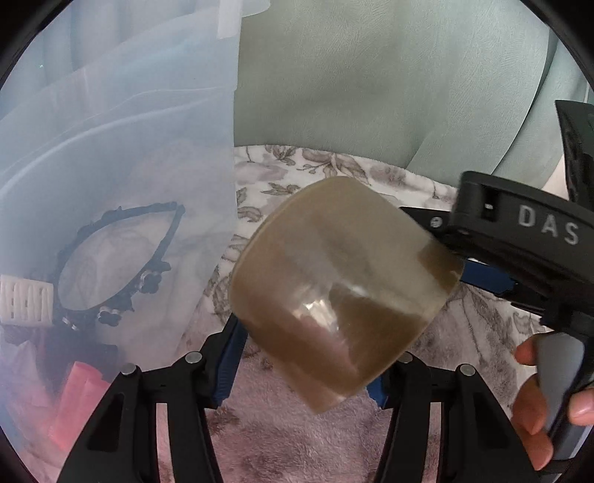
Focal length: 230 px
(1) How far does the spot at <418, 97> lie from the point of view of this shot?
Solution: About 15.8 centimeters.
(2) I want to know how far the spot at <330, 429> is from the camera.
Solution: About 8.8 centimeters.
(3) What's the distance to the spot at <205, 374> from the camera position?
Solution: About 7.1 centimeters.
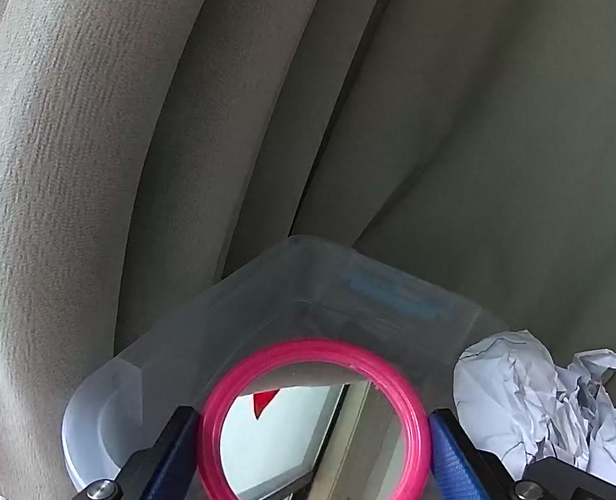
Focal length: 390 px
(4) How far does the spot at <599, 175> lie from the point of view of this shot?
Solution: About 28.8 centimeters.
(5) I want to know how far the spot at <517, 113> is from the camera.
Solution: About 29.9 centimeters.
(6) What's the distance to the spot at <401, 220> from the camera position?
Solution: About 36.4 centimeters.
